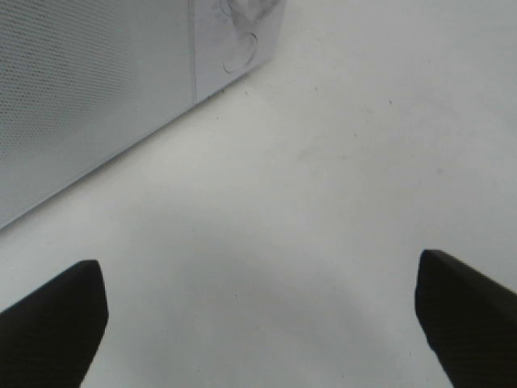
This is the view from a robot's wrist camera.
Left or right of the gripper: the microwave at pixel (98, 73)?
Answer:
Going by the photo, left.
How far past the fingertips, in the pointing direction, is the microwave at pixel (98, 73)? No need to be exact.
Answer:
14 cm forward.
